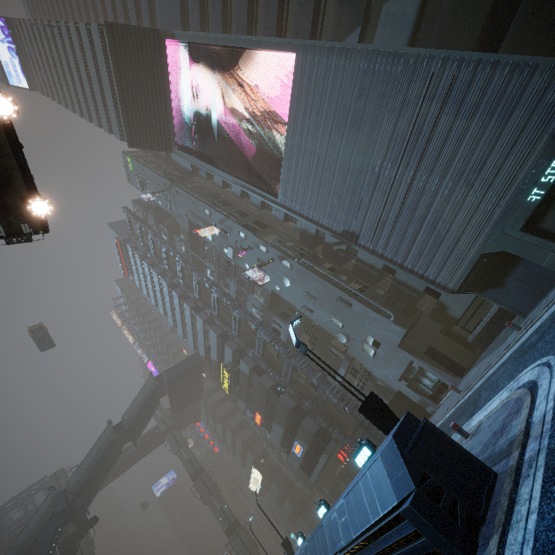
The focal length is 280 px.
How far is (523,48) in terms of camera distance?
1121cm

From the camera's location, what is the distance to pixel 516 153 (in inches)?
405

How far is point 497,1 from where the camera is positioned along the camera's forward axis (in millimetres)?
11531

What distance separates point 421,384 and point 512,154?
1491cm

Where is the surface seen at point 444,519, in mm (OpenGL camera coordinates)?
(3158, -4586, -5250)

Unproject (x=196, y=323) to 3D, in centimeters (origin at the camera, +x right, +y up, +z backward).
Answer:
(-1098, -629, -3759)

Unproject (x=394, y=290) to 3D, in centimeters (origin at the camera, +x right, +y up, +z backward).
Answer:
(810, -87, -1928)

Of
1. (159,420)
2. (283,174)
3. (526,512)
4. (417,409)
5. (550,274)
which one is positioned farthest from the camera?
(159,420)

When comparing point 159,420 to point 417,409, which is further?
point 159,420

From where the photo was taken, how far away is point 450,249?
13.1 meters

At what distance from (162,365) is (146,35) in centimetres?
5630

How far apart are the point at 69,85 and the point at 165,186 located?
15.8 meters

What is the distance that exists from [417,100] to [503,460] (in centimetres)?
1299

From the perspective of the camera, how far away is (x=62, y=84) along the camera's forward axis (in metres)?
34.9

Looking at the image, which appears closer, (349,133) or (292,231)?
(349,133)

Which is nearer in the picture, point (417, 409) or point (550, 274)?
point (550, 274)

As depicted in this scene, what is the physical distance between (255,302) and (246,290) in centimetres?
175

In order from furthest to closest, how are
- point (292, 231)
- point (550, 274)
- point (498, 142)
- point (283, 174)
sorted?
1. point (292, 231)
2. point (283, 174)
3. point (550, 274)
4. point (498, 142)

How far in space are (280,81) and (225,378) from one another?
39.6m

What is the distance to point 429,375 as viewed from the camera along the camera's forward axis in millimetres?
18453

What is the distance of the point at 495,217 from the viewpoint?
1141 cm

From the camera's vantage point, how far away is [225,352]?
109 ft

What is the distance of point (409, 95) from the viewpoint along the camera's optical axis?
12.0 metres
